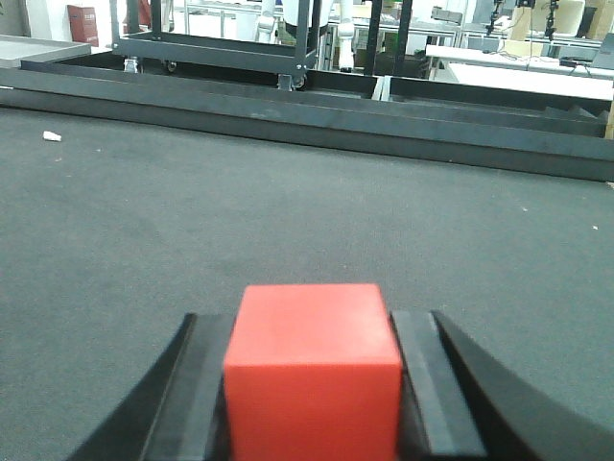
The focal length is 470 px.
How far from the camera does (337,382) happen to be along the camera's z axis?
0.09m

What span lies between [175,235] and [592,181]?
738mm

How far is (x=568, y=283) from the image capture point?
55.6cm

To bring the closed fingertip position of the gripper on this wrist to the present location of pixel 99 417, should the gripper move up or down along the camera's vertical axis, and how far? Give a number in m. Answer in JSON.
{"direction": "down", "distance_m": 0.115}

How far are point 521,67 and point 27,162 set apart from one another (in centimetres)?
227.2

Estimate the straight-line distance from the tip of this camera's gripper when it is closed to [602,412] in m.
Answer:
0.38

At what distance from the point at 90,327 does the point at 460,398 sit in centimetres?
41.2

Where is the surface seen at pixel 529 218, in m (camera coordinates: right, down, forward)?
(0.329, 0.006, 0.708)

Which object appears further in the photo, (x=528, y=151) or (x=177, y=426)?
(x=528, y=151)

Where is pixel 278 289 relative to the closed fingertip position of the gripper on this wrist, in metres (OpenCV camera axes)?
(-0.007, -0.011, 0.001)

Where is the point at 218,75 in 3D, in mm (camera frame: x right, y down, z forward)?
(-326, -513, 1752)

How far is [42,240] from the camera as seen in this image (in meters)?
0.55

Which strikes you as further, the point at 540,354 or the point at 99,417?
the point at 540,354

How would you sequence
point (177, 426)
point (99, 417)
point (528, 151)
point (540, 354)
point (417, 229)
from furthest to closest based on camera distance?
point (528, 151), point (417, 229), point (540, 354), point (99, 417), point (177, 426)

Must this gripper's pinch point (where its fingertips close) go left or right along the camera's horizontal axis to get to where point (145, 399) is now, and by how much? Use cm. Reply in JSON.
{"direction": "left", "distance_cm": 2.8}

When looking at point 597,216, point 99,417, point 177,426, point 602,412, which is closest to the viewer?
point 177,426

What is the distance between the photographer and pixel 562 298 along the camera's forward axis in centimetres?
52.7

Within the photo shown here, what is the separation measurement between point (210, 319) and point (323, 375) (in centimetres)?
3.3

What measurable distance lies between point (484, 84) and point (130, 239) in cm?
164.7

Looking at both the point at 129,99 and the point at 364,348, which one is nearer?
the point at 364,348

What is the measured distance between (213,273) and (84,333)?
14.3 centimetres

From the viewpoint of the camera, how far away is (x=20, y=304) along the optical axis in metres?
0.45

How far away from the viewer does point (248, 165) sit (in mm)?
814

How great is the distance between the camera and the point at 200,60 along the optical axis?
1573 millimetres

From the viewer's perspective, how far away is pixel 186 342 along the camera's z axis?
0.10m

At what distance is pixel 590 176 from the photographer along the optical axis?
2.830ft

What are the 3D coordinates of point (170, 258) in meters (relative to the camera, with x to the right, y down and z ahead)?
(-0.155, 0.050, 0.540)
